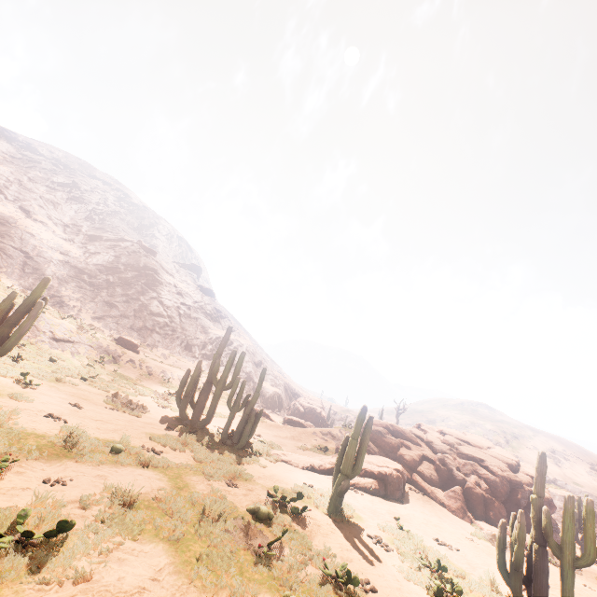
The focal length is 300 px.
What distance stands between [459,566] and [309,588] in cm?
685

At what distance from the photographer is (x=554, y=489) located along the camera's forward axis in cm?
2941

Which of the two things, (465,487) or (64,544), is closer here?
(64,544)

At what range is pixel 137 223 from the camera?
74.9 meters

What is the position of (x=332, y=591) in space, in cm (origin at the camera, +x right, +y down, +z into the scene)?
(63, 541, 551)

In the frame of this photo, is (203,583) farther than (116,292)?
No

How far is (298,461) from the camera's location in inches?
586

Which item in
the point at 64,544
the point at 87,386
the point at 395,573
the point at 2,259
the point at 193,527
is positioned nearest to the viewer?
the point at 64,544

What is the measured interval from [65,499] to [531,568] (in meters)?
11.3

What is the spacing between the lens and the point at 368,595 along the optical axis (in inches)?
229

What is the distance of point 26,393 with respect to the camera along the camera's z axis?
33.3 ft

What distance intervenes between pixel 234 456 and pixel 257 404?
109ft

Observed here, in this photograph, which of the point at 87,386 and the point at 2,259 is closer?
the point at 87,386

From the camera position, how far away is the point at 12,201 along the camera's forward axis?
50.0 m

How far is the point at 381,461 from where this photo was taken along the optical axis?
16.7m

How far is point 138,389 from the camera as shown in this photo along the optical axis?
66.1 ft

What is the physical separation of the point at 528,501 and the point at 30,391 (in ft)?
83.3

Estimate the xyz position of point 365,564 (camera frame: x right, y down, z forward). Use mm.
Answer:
(1576, 6294, 7055)

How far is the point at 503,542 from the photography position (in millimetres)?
7930

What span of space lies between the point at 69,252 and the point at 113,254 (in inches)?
283

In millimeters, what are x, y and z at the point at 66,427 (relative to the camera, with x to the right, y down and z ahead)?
(-6498, 3621, 8367)

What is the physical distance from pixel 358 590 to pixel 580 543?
22092mm

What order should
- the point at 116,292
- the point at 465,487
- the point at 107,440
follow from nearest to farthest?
1. the point at 107,440
2. the point at 465,487
3. the point at 116,292
